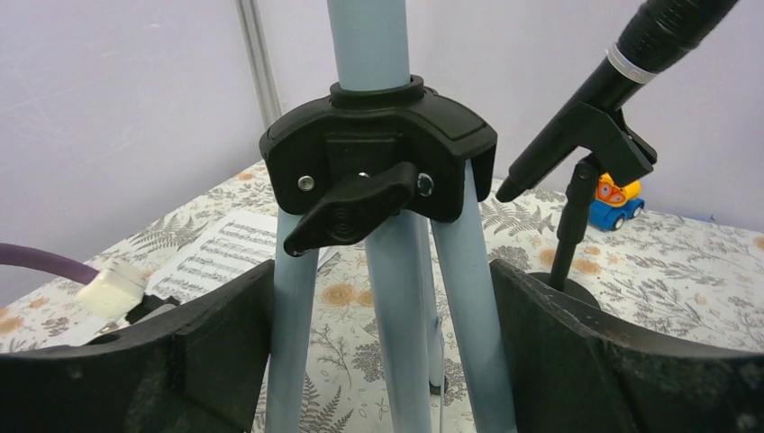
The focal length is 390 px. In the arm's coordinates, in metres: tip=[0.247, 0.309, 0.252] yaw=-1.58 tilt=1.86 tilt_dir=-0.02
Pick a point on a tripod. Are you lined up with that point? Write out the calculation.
Tripod: at (377, 152)
Going straight down, the gripper lands at: (383, 268)
Error right in the picture ≈ 0.002 m
Error up in the picture ≈ -0.012 m (measured parallel to the ground, though from here the point appears above the landing spot)
Picture right, in the arm's axes = (cos(yaw), sin(yaw)) = (cos(-1.58), sin(-1.58)) = (-0.009, -1.000)
Picture up, in the arm's axes = (-sin(yaw), cos(yaw)) = (1.000, -0.009)
Move = error right × picture right + error up × picture up = 0.002 × (-0.009, -1.000) + (-0.012) × (1.000, -0.009) = (-0.012, -0.002) m
New position = tip + move = (0.247, 0.309) + (-0.012, -0.002) = (0.235, 0.307) m
Length of the move = √((-0.012)² + (-0.002)²) = 0.012 m
Lined up (within 0.02 m)? 0.012 < 0.02, so yes
